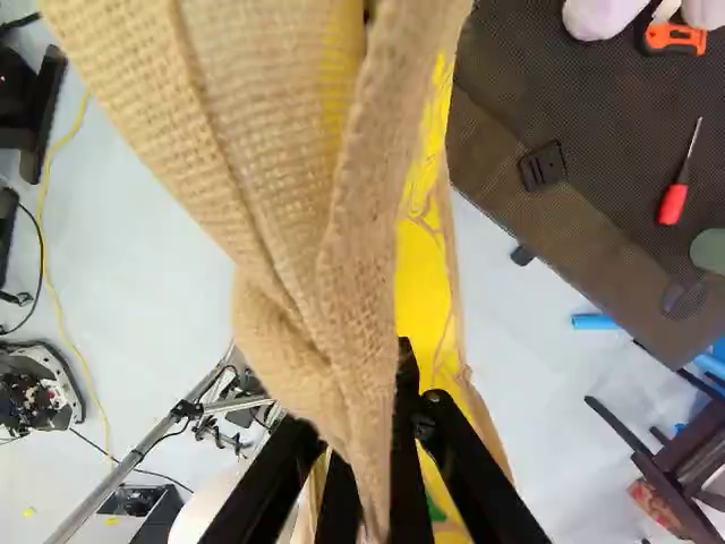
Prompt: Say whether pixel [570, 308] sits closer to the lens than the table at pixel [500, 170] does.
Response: No.

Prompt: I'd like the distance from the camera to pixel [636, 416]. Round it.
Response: 130 cm.

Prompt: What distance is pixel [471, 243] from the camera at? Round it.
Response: 109 cm.

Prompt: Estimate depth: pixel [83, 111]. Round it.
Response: 105 cm.

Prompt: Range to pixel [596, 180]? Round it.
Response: 44 cm.

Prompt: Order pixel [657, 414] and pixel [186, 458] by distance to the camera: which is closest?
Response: Pixel [657, 414].

